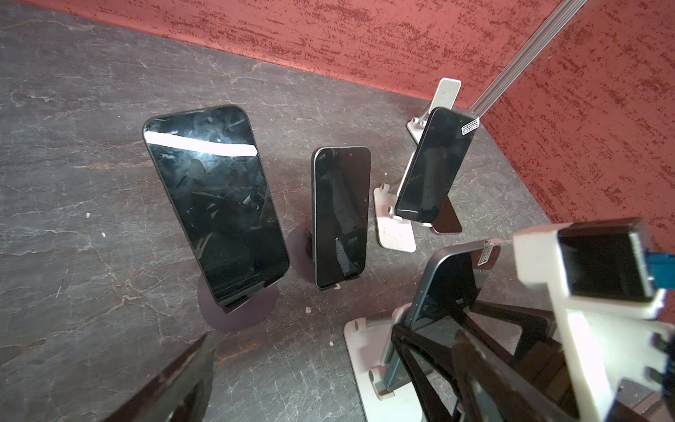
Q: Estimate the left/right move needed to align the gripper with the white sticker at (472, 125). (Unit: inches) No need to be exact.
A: 7 right
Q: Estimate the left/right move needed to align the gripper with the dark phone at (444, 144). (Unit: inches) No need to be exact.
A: 6 right
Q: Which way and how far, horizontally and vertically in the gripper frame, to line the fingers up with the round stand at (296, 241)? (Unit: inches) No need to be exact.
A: 2 left, 4 down
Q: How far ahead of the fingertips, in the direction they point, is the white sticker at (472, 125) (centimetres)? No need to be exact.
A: 26
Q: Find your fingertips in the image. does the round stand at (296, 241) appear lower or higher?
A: higher
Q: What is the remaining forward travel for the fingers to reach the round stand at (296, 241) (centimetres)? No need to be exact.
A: 21
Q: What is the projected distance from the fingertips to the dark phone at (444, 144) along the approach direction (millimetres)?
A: 256
